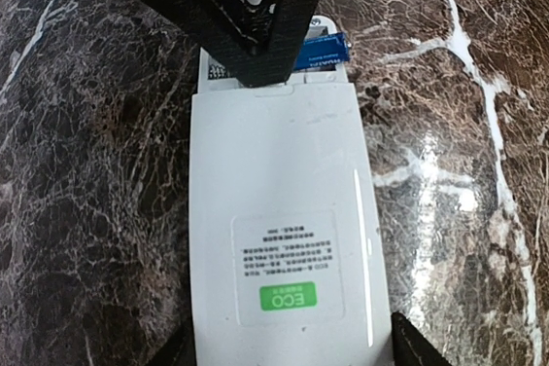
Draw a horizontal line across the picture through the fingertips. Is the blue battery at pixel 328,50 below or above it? Above.
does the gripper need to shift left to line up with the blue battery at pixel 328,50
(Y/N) N
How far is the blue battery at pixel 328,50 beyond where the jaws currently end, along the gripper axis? Roughly 5.0 centimetres.
